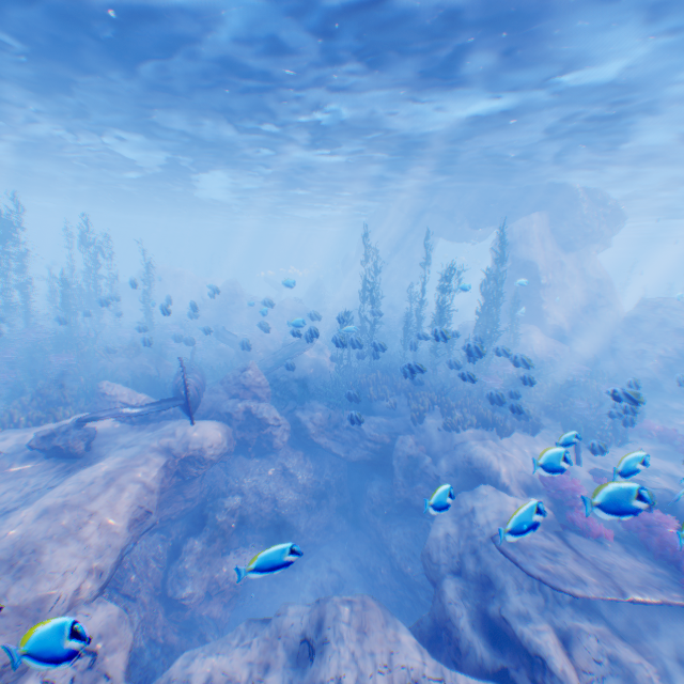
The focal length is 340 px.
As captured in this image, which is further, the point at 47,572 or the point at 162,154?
the point at 162,154

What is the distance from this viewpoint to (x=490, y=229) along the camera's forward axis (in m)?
32.4

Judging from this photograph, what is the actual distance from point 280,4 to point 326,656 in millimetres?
14668

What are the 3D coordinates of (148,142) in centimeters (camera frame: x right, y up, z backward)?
(-1133, 1165, -1998)

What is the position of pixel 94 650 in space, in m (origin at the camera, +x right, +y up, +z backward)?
(-4.14, -5.16, -5.73)

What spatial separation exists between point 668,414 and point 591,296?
1059 cm

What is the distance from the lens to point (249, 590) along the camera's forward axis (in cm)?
1316

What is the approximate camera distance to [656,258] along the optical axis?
77688 millimetres

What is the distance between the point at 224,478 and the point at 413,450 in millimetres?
6908

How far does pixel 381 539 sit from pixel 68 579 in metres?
9.72

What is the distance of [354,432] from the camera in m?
13.8

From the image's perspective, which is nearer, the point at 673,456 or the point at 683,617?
the point at 683,617

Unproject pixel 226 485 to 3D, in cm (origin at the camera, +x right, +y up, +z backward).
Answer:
(-412, -511, -1215)

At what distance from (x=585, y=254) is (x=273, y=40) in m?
24.2

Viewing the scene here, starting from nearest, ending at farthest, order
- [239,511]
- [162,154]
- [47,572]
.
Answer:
1. [47,572]
2. [239,511]
3. [162,154]

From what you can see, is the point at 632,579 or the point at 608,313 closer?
the point at 632,579

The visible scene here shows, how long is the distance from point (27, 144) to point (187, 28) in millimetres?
19704

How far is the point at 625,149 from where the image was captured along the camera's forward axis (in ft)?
55.4

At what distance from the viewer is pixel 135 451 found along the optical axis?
9.57 metres

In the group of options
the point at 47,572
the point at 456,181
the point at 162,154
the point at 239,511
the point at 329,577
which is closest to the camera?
the point at 47,572

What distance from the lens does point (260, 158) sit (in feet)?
71.5

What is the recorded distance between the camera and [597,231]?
2353 centimetres

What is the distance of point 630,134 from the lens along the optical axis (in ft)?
49.9
